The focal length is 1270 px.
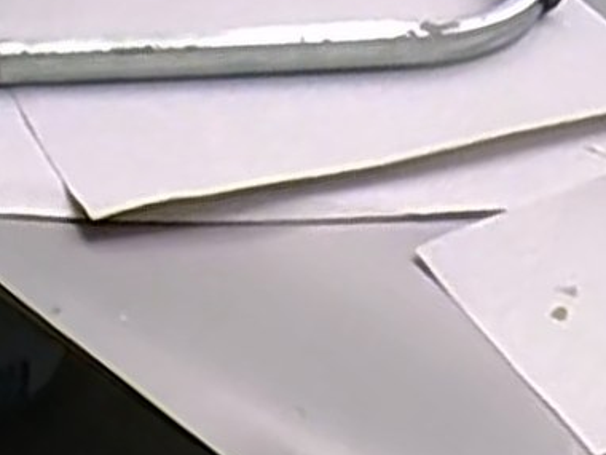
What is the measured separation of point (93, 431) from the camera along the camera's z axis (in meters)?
1.32

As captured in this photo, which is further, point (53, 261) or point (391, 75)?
point (391, 75)

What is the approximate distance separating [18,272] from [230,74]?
0.537ft

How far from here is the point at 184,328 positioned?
0.43m

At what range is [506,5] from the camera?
59.4 centimetres

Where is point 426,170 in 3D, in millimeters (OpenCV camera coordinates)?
(49, -23, 517)

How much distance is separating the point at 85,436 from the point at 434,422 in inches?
38.04

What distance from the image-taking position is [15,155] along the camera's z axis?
50.9 centimetres

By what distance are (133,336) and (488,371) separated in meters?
0.12

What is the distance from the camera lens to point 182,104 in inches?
21.67

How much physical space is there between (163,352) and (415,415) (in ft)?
0.28

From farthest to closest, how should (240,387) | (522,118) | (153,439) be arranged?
(153,439)
(522,118)
(240,387)

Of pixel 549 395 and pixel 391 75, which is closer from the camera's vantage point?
pixel 549 395

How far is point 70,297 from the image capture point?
1.418ft

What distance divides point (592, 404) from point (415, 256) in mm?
91

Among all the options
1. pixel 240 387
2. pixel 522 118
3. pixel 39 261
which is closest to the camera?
pixel 240 387

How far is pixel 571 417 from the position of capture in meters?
0.41

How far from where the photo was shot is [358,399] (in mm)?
412

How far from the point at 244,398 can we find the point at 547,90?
9.33 inches

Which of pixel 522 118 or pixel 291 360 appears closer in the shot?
pixel 291 360

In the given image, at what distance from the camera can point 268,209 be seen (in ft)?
1.62

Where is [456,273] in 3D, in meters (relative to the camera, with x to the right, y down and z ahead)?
(0.056, 0.017, 0.471)

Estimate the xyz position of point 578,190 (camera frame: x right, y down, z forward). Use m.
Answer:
(0.107, -0.014, 0.508)
